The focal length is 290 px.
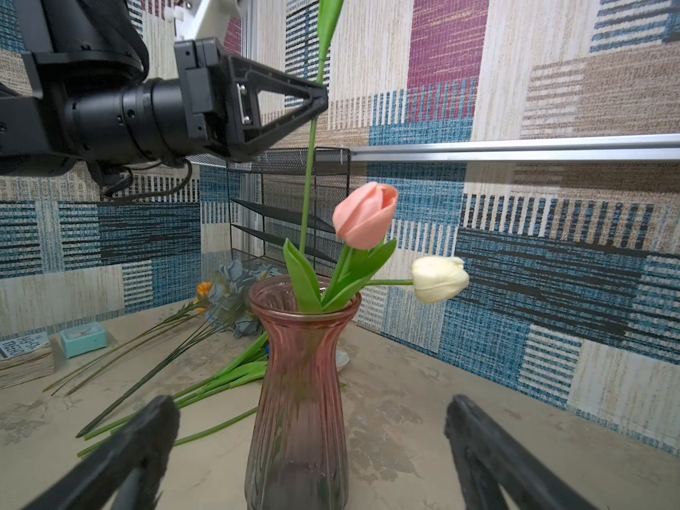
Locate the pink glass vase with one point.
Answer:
(299, 353)

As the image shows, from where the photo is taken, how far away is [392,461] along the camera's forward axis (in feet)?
1.187

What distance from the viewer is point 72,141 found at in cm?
20.2

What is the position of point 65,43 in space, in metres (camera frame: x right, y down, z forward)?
(-0.198, -0.143, 0.186)

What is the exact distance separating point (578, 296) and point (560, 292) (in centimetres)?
2.2

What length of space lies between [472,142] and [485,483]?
520 mm

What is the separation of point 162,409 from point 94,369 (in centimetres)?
52.6

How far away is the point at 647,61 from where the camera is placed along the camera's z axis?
16.79 inches

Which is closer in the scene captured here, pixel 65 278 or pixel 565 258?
pixel 565 258

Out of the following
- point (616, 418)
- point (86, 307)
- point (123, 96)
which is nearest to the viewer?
point (123, 96)

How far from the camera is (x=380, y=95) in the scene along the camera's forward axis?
2.090 feet

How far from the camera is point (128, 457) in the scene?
0.068 metres

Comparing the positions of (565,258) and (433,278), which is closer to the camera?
(433,278)

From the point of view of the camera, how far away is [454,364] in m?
0.628

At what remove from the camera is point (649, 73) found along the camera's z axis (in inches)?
16.82

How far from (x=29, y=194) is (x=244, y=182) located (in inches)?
20.03

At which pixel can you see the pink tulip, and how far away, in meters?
(367, 216), 0.171 meters

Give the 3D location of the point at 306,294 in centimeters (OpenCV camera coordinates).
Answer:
(-2.6, 2.7, 21.3)

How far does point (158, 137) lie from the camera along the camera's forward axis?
0.209 metres
